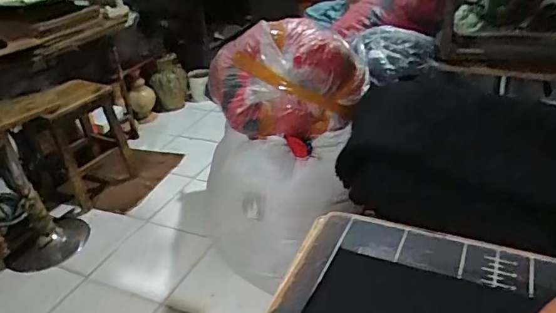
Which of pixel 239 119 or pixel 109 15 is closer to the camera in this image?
pixel 239 119

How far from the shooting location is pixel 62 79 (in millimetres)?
2547

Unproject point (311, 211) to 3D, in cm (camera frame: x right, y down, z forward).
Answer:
(10.9, 17.8, 151.6)

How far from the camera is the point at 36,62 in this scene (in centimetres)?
231.1

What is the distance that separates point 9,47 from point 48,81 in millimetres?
428

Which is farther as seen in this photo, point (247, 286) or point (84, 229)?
point (84, 229)

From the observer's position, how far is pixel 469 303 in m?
0.701

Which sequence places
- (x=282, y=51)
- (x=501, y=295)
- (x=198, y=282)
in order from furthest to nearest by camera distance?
(x=198, y=282)
(x=282, y=51)
(x=501, y=295)

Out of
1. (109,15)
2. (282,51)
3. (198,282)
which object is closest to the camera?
(282,51)

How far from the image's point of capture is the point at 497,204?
117.3cm

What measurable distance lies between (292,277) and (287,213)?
74.9 cm

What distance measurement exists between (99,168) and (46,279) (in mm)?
696

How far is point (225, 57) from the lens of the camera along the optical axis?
165.3 centimetres

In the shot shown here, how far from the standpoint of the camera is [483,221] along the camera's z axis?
118.4 centimetres

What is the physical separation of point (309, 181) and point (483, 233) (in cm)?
52.1

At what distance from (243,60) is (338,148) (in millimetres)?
428

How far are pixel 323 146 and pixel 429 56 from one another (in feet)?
1.636

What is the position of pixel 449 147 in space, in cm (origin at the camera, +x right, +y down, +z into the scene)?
(38.7, -2.0, 104.8)

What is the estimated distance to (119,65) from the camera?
2.749m

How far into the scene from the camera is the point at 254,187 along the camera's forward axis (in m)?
1.475

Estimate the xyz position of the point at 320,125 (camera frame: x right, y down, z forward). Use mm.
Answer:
(139, -101, 1511)

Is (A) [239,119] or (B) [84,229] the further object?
(B) [84,229]

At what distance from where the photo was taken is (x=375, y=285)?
29.03 inches
